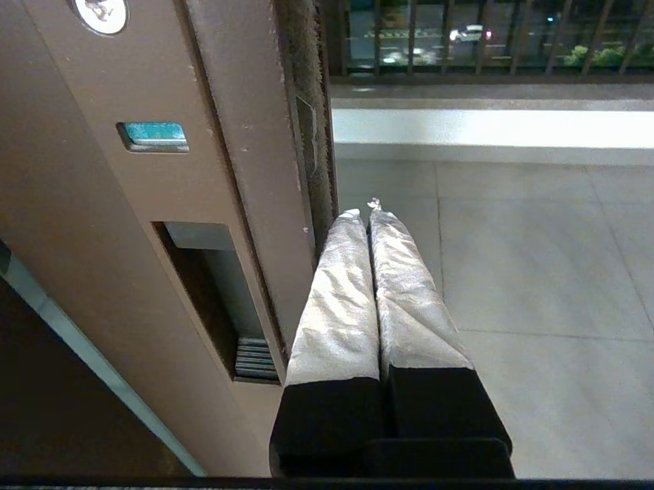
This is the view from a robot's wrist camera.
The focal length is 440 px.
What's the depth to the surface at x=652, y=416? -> Depth: 1.171 m.
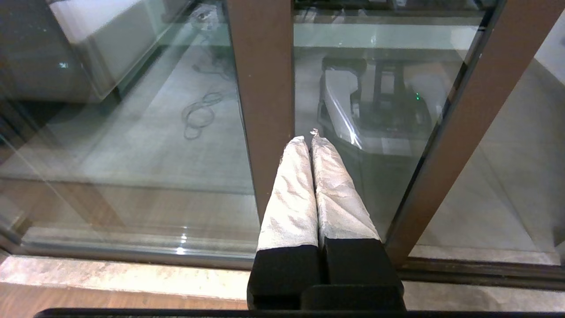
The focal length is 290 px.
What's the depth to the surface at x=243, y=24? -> Depth: 0.301 m.
